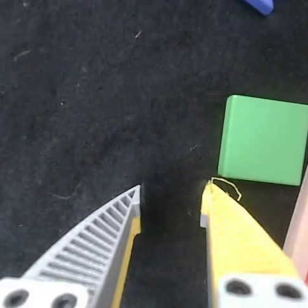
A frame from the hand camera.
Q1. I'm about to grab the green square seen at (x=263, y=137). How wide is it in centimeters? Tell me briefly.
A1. It measures about 3.5 cm.

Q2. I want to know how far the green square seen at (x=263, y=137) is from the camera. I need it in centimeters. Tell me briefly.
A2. Roughly 12.2 cm from the viewpoint.

